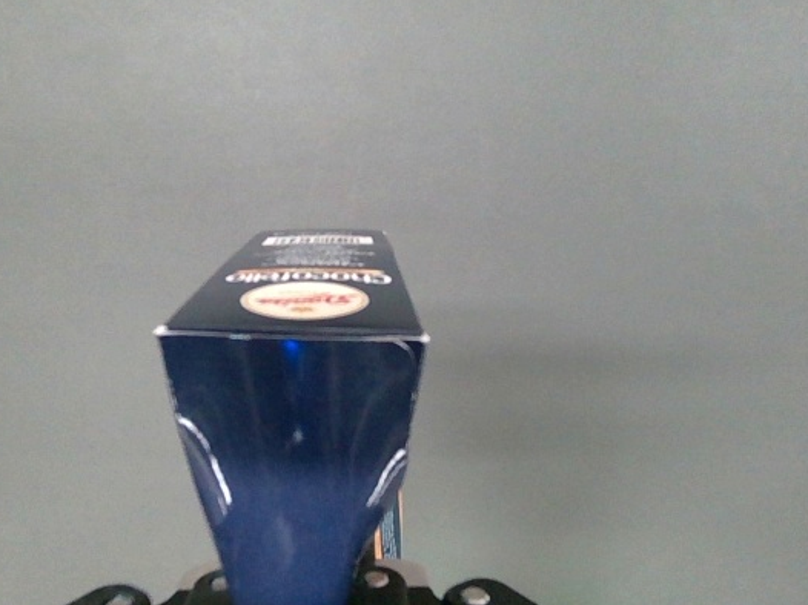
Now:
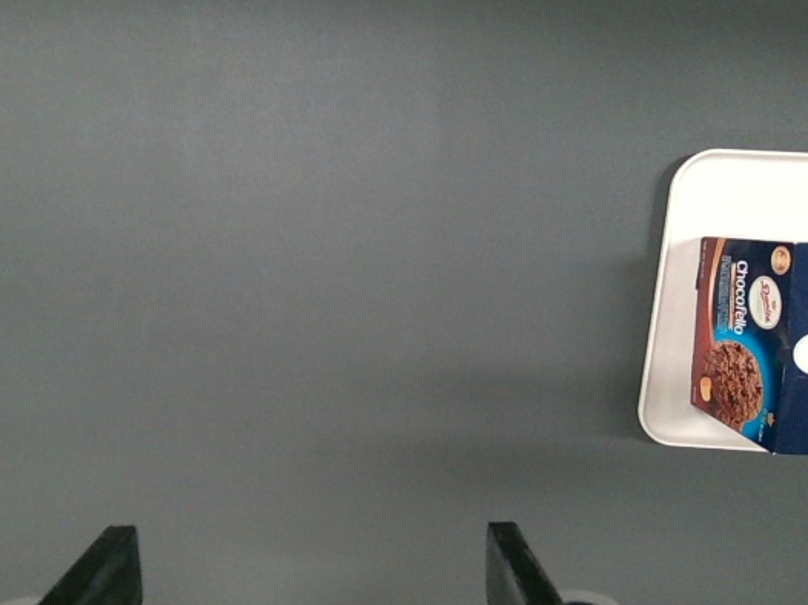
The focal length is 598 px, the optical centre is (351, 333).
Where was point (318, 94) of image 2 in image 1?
out of view
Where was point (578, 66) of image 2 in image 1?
out of view
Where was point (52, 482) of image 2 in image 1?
hidden
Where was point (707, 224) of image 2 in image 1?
out of view
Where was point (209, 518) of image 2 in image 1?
hidden
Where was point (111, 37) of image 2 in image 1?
out of view
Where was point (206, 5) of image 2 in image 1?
out of view
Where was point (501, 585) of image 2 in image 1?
on the gripper
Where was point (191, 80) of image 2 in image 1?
out of view
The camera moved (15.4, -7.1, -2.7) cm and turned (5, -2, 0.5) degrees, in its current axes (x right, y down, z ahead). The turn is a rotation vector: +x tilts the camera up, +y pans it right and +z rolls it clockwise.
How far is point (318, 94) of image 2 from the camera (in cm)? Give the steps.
Match in image 1: out of view, so can't triangulate
Estimated depth ~ 50.9 cm
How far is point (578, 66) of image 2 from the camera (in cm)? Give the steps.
Match in image 1: out of view, so can't triangulate
Estimated depth ~ 49.6 cm
